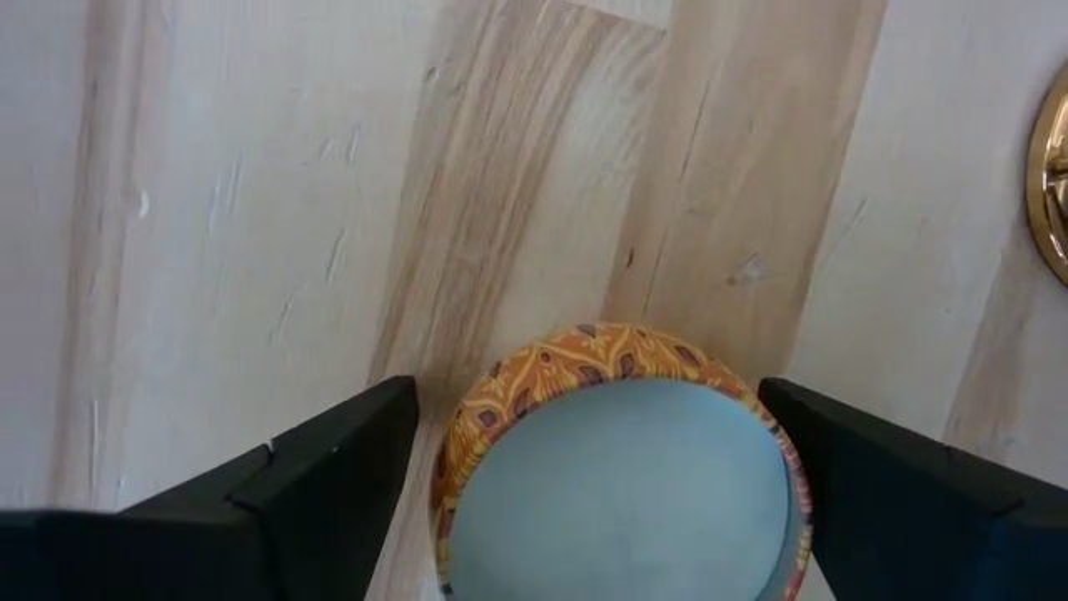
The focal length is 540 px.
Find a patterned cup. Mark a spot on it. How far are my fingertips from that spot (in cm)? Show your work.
Where the fingertips would meet: pixel (588, 400), depth: about 11.0 cm
Patterned cup: pixel (621, 494), depth: about 9.5 cm
Forward = object depth - fingertip depth = 9.5 - 11.0 = -1.5 cm
Right of the fingertips: about 0.4 cm
Down from the fingertips: about 1.4 cm
Total distance = sqrt(forward^2 + right^2 + down^2) = sqrt((-1.5)^2 + 0.4^2 + 1.4^2) = 2.1 cm
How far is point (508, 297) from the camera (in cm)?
11.0
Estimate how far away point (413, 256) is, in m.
0.107
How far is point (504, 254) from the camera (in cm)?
10.9
